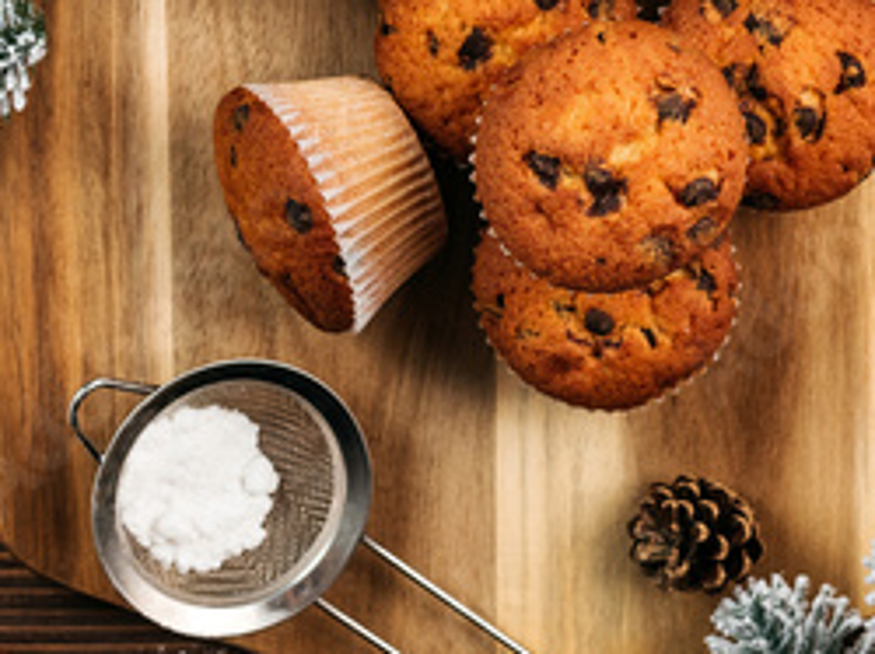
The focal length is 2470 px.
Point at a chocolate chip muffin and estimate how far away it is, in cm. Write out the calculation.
Pixel: (610, 155)
Edge pixels: (498, 236), (719, 75)
Apparent span = √((719 - 498)² + (236 - 75)²) = 273 px
Physical span ≈ 6.3 cm
Distance from the camera = focal length × physical span / apparent span = 2470 × 6.3 / 273 = 57.0 cm
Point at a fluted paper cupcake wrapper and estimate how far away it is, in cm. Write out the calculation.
Pixel: (365, 180)
Edge pixels: (323, 82), (404, 281)
Apparent span = √((404 - 323)² + (281 - 82)²) = 215 px
Physical span ≈ 5.4 cm
Distance from the camera = focal length × physical span / apparent span = 2470 × 5.4 / 215 = 62.0 cm
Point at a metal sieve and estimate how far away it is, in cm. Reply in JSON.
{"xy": [299, 536], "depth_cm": 63.5}
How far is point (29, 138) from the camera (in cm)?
64.5
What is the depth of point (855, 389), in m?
0.648
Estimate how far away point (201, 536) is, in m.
0.623
